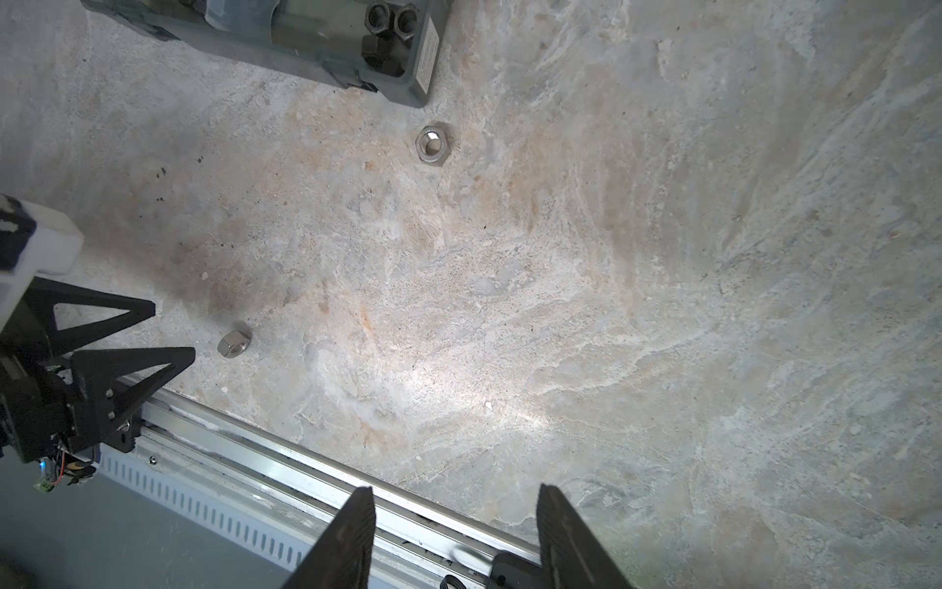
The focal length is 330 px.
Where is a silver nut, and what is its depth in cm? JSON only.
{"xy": [433, 148], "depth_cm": 26.2}
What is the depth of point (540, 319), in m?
0.261
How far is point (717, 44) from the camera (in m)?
0.212
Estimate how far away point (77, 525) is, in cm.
42.7
